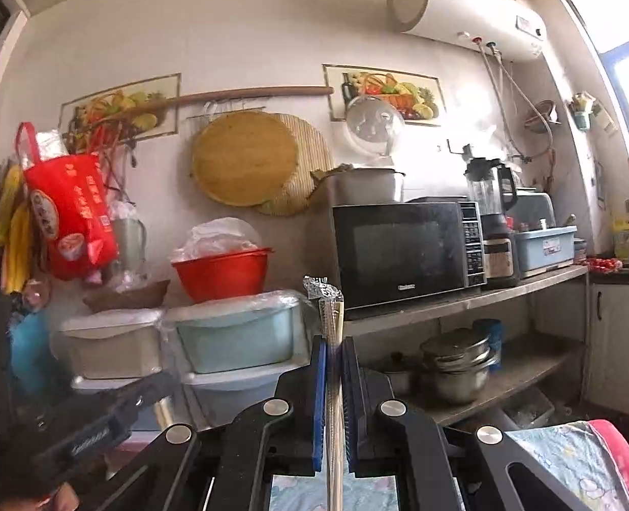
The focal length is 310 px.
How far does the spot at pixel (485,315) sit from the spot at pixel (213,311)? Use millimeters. 1159 mm
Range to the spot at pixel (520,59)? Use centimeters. 121.4 cm
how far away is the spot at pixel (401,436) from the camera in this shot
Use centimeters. 6.4 cm
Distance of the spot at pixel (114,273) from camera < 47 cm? no
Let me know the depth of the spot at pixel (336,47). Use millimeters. 1171 mm
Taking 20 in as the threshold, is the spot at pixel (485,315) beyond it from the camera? yes
